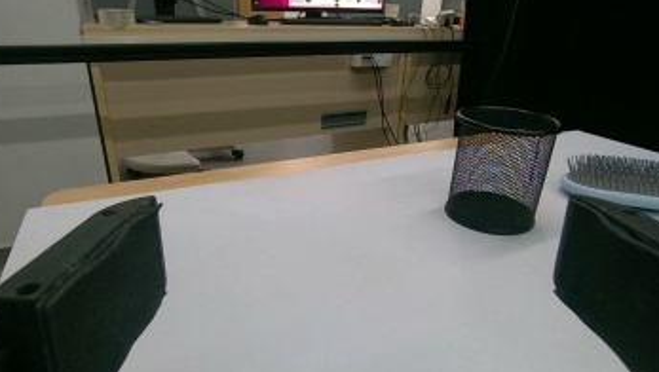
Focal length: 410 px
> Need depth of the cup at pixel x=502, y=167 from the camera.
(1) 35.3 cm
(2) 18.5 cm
(1) 35.3 cm
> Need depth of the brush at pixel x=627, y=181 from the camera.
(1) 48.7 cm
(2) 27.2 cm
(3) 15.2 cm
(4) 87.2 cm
(1) 48.7 cm
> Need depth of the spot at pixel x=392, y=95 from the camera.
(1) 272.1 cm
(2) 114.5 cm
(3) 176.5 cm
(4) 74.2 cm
(3) 176.5 cm
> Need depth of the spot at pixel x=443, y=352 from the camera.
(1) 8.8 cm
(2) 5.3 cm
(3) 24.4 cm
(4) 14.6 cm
(3) 24.4 cm
